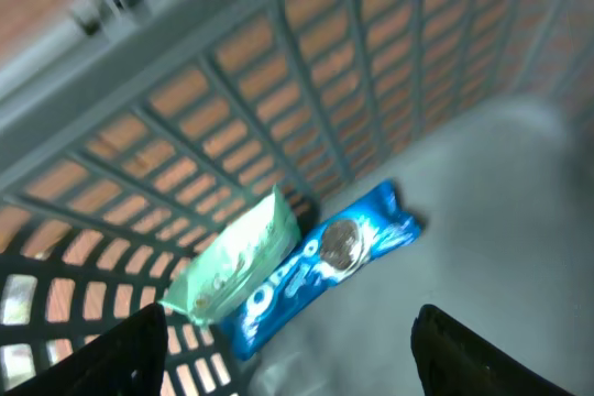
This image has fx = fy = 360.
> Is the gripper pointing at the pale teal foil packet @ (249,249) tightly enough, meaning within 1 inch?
Nope.
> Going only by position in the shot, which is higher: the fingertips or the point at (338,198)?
The point at (338,198).
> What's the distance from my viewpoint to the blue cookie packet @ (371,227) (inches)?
11.6 inches.
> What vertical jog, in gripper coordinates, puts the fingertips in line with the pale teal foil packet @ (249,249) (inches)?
3.1 inches down.
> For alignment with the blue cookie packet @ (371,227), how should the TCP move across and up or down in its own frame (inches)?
2.7 inches right, 3.1 inches down.
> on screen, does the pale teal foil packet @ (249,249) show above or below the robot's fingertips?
Above.
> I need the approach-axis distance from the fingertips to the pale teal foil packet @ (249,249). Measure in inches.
6.0 inches.
